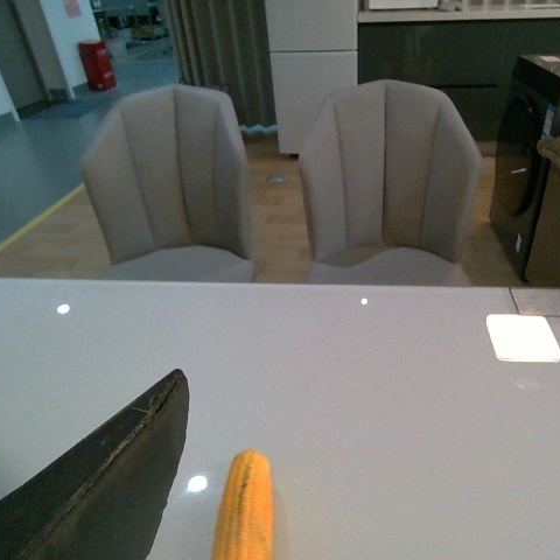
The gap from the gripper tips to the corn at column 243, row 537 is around 12.6 inches.
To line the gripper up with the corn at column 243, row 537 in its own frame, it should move 3.3 inches to the left and 10.9 inches down.
